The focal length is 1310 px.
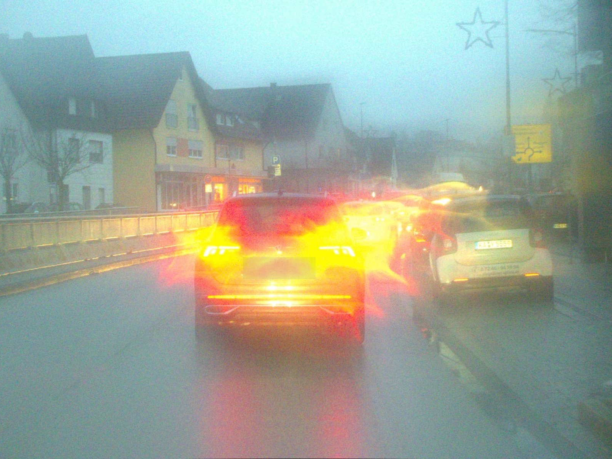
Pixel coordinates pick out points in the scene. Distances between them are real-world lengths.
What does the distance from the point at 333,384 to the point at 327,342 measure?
6.44 ft

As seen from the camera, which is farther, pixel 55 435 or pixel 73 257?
pixel 73 257

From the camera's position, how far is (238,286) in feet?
42.4

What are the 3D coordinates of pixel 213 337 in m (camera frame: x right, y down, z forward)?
(-0.92, 1.06, 12.97)

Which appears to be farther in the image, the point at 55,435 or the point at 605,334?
the point at 605,334

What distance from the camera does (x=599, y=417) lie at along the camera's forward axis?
8.38 metres

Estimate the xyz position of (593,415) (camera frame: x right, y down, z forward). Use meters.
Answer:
(1.89, 1.21, 8.62)

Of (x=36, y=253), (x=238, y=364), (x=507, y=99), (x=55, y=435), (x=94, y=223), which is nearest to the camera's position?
(x=55, y=435)

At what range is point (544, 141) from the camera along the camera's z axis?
162 ft

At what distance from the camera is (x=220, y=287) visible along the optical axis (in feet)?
42.6

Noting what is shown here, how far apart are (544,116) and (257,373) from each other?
3819 cm

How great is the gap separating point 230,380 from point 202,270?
43.8 inches

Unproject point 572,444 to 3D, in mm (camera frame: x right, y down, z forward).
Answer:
(1664, 1335, 8201)

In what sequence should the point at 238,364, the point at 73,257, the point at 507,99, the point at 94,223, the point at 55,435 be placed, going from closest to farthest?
the point at 55,435, the point at 238,364, the point at 73,257, the point at 94,223, the point at 507,99

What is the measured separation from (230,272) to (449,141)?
124ft

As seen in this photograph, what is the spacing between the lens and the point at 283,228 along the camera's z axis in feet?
42.6

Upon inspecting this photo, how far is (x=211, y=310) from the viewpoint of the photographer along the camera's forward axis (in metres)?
12.9

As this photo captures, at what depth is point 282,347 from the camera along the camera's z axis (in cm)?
1291

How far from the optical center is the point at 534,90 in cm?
4938

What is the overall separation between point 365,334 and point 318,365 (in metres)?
0.57

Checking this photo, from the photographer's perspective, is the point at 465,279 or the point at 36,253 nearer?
the point at 465,279

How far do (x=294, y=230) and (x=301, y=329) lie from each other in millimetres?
967

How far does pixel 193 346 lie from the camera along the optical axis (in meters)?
13.0
